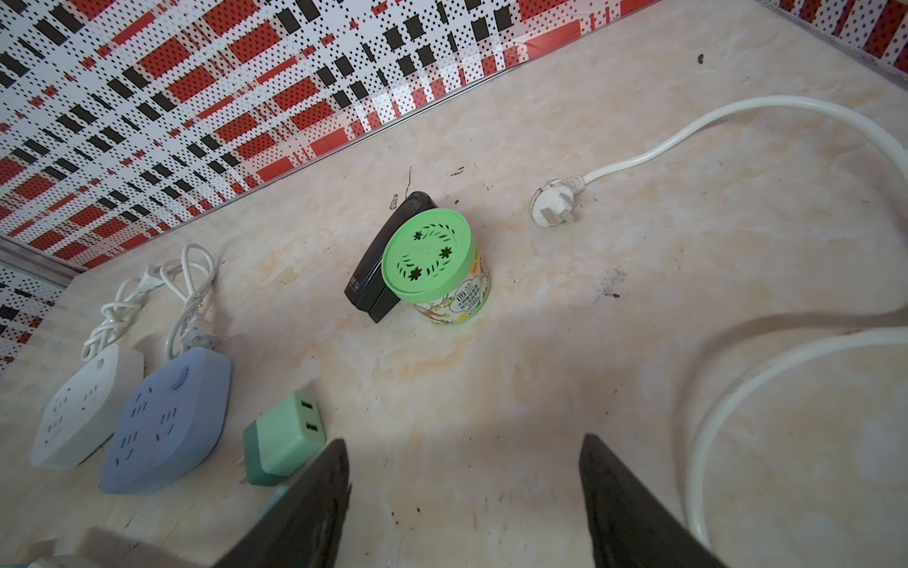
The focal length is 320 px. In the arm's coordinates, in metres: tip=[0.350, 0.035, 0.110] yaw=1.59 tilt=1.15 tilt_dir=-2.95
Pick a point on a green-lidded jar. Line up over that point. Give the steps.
Green-lidded jar: pixel (432, 261)
Where the gripper would land: (525, 492)
Gap right in the image ≈ -0.035 m
Gap up in the image ≈ 0.119 m
Image right, in the arm's axes = (cos(yaw), sin(yaw)) = (cos(1.59), sin(1.59)) = (-0.019, 1.000)
Image up, in the arm's axes = (-sin(yaw), cos(yaw)) = (-1.000, -0.019)
Move = gap right * image right + gap up * image up = -0.035 * (-0.019, 1.000) + 0.119 * (-1.000, -0.019) = (-0.118, -0.037) m
Target = tip + move = (0.350, 0.035) + (-0.118, -0.037) = (0.232, -0.002) m
Distance to move = sqrt((-0.118)^2 + (-0.037)^2) = 0.124 m
Lined up to begin with (within 0.02 m)? 0.124 >= 0.02, so no
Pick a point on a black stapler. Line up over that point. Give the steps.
Black stapler: pixel (379, 256)
Where the gripper would land: (525, 492)
Gap right in the image ≈ -0.084 m
Gap up in the image ≈ 0.145 m
Image right, in the arm's axes = (cos(yaw), sin(yaw)) = (cos(1.59), sin(1.59)) = (-0.019, 1.000)
Image up, in the arm's axes = (-sin(yaw), cos(yaw)) = (-1.000, -0.019)
Move = gap right * image right + gap up * image up = -0.084 * (-0.019, 1.000) + 0.145 * (-1.000, -0.019) = (-0.143, -0.087) m
Target = tip + move = (0.350, 0.035) + (-0.143, -0.087) = (0.207, -0.052) m
Distance to move = sqrt((-0.143)^2 + (-0.087)^2) = 0.167 m
Lined up to begin with (within 0.02 m)? 0.167 >= 0.02, so no
